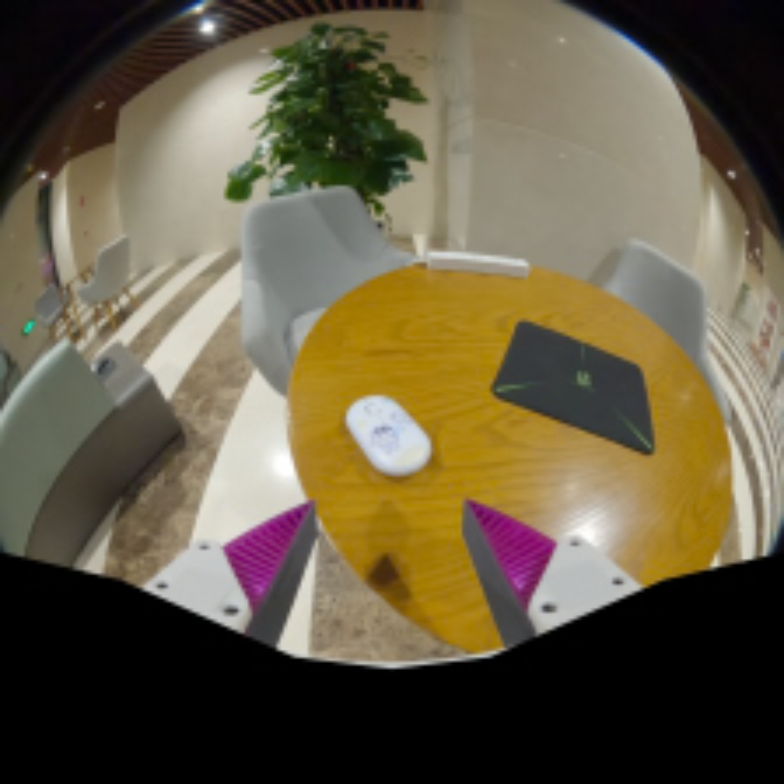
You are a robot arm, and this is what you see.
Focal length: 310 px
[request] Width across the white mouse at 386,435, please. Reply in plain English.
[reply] Something like 5.8 cm.
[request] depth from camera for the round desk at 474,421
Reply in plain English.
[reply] 32.6 cm, roughly.
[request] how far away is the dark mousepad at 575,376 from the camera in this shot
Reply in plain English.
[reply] Around 37.6 cm.
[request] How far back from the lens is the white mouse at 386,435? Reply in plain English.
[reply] The depth is 28.3 cm.
